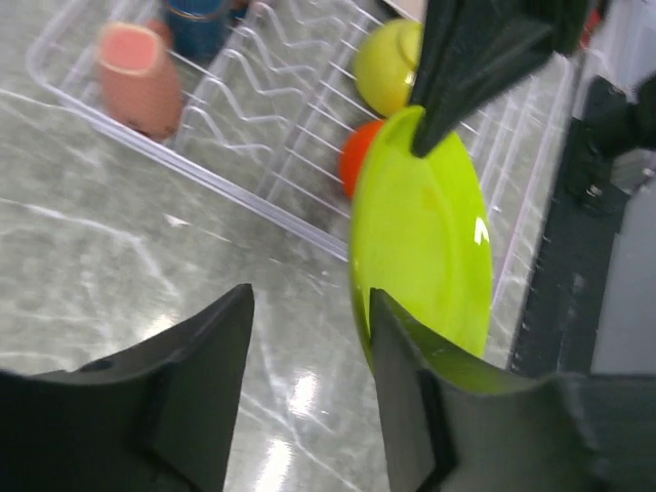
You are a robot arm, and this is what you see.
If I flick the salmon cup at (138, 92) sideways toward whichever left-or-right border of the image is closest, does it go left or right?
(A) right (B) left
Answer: B
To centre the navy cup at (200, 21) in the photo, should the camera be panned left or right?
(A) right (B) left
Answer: B
